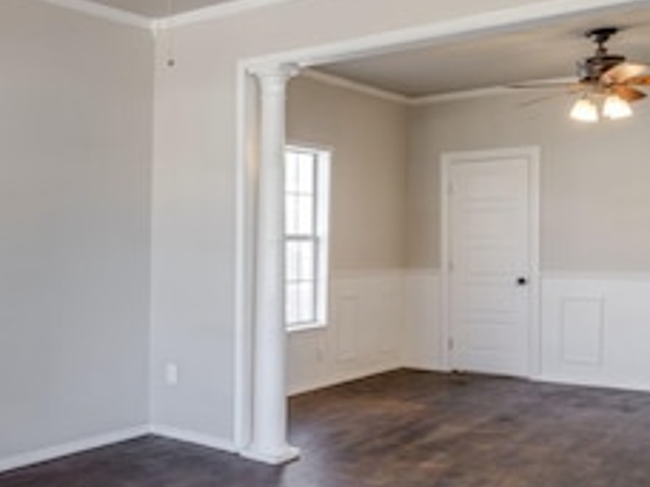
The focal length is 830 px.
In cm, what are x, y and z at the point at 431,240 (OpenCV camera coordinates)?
(99, 0, 889)

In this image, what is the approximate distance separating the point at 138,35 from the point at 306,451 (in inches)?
114

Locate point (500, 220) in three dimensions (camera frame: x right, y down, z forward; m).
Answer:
(1.58, -0.18, 8.62)

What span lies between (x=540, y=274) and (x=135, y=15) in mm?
4743

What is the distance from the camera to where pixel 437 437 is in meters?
5.81

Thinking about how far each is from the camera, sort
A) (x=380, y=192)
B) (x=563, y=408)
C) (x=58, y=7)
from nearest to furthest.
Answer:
1. (x=58, y=7)
2. (x=563, y=408)
3. (x=380, y=192)

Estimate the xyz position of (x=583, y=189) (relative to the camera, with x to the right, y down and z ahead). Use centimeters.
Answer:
(221, -45, 830)

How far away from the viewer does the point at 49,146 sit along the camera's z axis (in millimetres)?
4727

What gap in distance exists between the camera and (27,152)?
457 cm

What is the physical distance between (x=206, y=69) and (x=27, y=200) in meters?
1.50

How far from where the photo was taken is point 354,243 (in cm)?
815

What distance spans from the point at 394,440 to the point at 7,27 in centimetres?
357

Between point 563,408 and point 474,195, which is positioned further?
point 474,195

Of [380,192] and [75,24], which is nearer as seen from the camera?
[75,24]

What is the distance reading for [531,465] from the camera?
5184 millimetres

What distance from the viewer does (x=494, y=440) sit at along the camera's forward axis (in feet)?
19.0

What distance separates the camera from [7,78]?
446 centimetres

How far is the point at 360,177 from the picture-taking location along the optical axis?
8.21 m

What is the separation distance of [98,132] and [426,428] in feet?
10.1

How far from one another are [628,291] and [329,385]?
270 centimetres

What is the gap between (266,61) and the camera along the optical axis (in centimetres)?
509

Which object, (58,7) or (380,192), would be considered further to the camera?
(380,192)

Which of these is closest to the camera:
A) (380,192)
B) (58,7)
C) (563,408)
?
(58,7)
